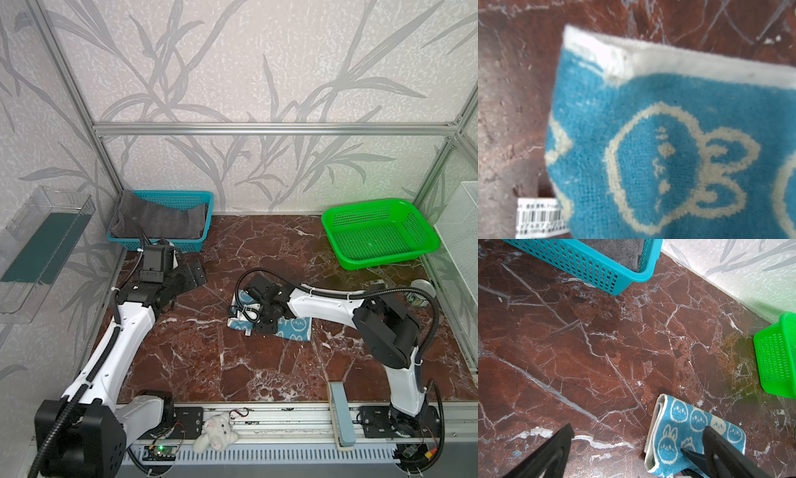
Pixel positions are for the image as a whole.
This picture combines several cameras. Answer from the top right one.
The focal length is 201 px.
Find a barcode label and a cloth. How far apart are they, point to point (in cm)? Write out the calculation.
Barcode label: at (541, 218), depth ≈ 9.1 cm
Cloth: at (729, 151), depth ≈ 9.2 cm
Offset in the image plane ≈ 9.0 cm
Depth offset = 9.2 − 9.1 = 0.1 cm
Straight-line distance = √(offset in the image plane² + depth offset²) = √(9.0² + 0.1²) = 9.0 cm
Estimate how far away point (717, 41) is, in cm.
9.5
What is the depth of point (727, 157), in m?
0.09
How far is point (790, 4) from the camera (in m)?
0.10
